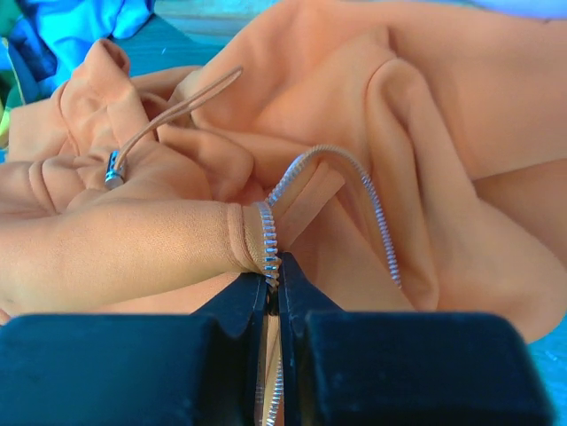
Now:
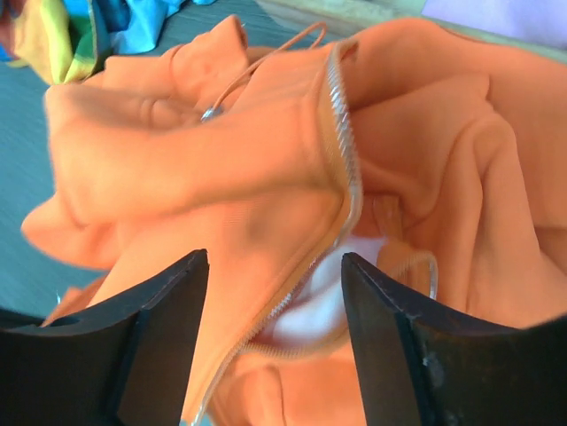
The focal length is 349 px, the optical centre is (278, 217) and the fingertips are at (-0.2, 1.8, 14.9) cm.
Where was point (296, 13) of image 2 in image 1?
[202, 23]
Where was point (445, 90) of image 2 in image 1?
[347, 52]
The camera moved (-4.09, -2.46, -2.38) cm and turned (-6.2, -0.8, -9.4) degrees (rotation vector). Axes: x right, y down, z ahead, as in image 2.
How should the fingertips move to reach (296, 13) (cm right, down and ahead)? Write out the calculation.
In image 1: (202, 23)
Lens distortion: small
With the camera's turn undone = (202, 23) rotated by (6.2, 0.8, 9.4) degrees = (240, -40)
Shift in x = 240 − 296 = -56 px
Pixels from centre = 240 − 278 = -38 px
Depth = (focal length × move right − pixels from centre × move ahead) / shift = (349 × (-4.09) − (-38) × (-2.38)) / (-56) = (-1427.41 − 90.44) / (-56) = -1517.85 / (-56) = 27.1 cm
Right of the camera = (x − centre x) × depth / focal length = (296 − 278) × 27.1 / 349 = 1.4 cm
Down from the camera = (y − centre y) × depth / focal length = (13 − 217) × 27.1 / 349 = -15.8 cm
Offset = (right, down, depth) − fingertips = (1.4, -15.8, 27.1) − (-0.2, 1.8, 14.9) = (1.6, -17.6, 12.2) cm
If I closed now, would that point be between the fingertips? no
